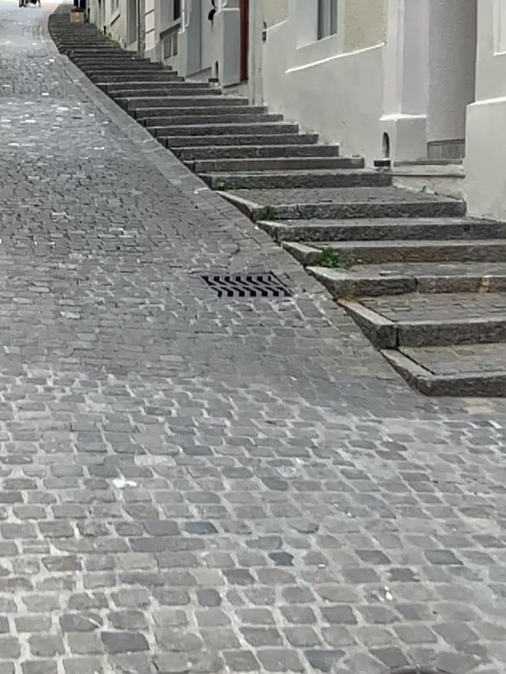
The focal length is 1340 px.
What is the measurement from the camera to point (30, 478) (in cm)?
387

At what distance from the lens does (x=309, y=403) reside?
484 centimetres

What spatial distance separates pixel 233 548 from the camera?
3.54 metres

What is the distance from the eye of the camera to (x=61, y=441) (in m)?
4.20

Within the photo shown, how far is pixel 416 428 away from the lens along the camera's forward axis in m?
4.71

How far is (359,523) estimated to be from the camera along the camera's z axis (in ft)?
12.5
